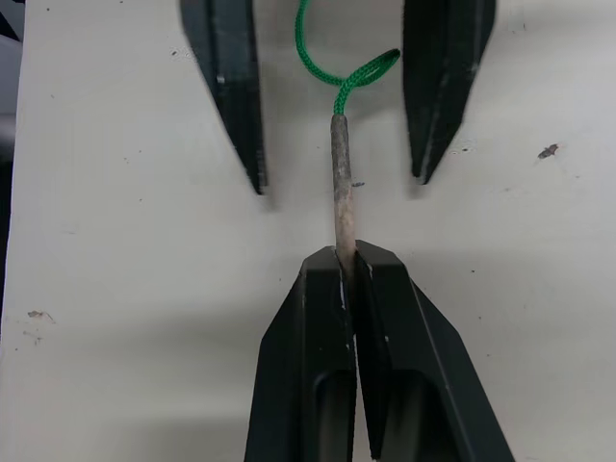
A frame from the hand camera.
### Estimate the distance between the camera and the surface at 508,189.
Options: 0.03 metres | 0.20 metres | 0.06 metres | 0.11 metres
0.11 metres

### Assess if the surface at 321,15 is at a larger distance from the camera than the surface at 140,384.
Options: No | Yes
Yes

### Give me the range from the camera to the surface at 466,93.
Options: 0.18 metres | 0.09 metres | 0.06 metres | 0.12 metres
0.09 metres

### Seen from the camera, which is farther off, the surface at 313,243 or the surface at 203,15?
Options: the surface at 313,243 | the surface at 203,15
the surface at 313,243

### How long would a straight line from the surface at 203,15 to the surface at 466,93 be?
Options: 0.06 metres | 0.12 metres
0.06 metres

### How far away from the viewer does the surface at 186,297 sit?
Options: 0.05 metres | 0.10 metres
0.10 metres

